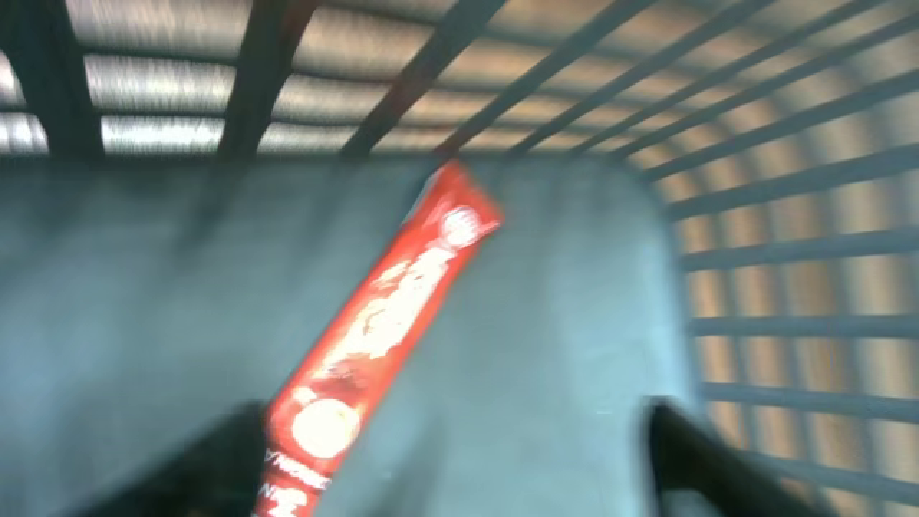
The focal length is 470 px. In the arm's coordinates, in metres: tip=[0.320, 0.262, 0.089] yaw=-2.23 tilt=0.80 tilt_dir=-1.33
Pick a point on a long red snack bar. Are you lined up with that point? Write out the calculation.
Long red snack bar: at (381, 323)
Going straight down, the gripper lands at: (333, 383)
Gap right in the image ~ 0.017 m
Gap up in the image ~ 0.021 m
Image right, in the arm's axes = (cos(yaw), sin(yaw)) = (cos(-2.23), sin(-2.23)) = (-0.612, -0.790)
Image up, in the arm's axes = (-sin(yaw), cos(yaw)) = (0.790, -0.612)
Move = gap right * image right + gap up * image up = 0.017 * (-0.612, -0.790) + 0.021 * (0.790, -0.612) = (0.006, -0.026) m
Target = tip + move = (0.320, 0.262) + (0.006, -0.026) = (0.326, 0.236) m
Length of the move = sqrt(0.006**2 + (-0.026)**2) = 0.027 m
Lined up (within 0.02 m)? 0.027 >= 0.02, so no
